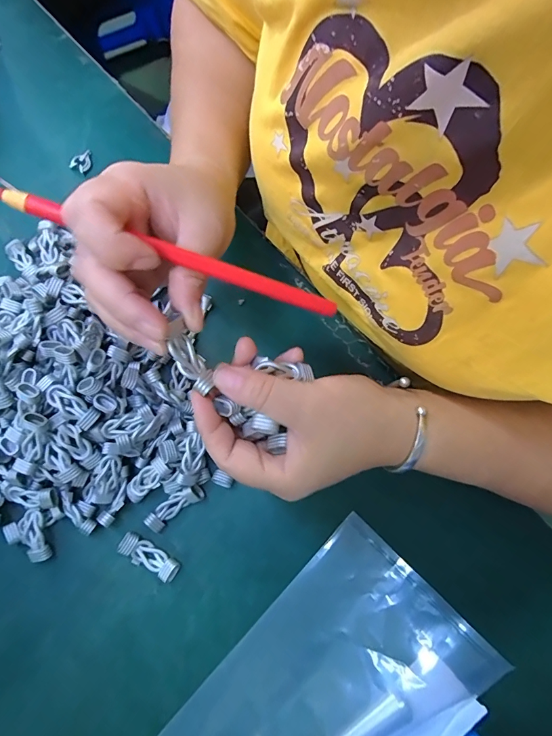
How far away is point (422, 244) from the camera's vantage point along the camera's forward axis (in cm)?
18.9

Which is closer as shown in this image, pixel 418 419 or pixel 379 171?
pixel 379 171

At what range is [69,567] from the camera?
28.0 centimetres

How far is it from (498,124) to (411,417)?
13.5 cm

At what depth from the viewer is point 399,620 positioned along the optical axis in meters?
0.262

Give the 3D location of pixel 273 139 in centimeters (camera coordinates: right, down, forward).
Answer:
(-0.1, -12.8, 21.6)

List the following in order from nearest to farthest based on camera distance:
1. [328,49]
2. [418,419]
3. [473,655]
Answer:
[328,49] → [418,419] → [473,655]

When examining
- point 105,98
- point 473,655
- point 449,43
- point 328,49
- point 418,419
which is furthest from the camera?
point 105,98

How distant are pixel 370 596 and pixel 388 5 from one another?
0.324 meters

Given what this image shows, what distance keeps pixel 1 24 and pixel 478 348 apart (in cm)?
54.3

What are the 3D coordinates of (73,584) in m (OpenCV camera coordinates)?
(-0.147, 0.157, 0.278)

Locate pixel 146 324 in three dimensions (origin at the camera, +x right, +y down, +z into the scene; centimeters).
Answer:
(-6.1, -2.0, 18.2)

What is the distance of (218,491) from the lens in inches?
11.47

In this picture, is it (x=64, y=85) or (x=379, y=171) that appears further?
(x=64, y=85)

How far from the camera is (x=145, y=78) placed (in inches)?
46.24

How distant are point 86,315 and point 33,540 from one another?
0.170m

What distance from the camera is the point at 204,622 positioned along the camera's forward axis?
0.272 m

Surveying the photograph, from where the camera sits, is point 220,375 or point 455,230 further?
point 220,375

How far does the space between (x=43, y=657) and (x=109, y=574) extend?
66 millimetres

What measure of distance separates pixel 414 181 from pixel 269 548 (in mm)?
252

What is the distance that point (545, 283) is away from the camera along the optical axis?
0.146 m

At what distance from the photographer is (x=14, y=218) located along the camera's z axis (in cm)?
34.9

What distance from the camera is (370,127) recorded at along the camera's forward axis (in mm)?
165
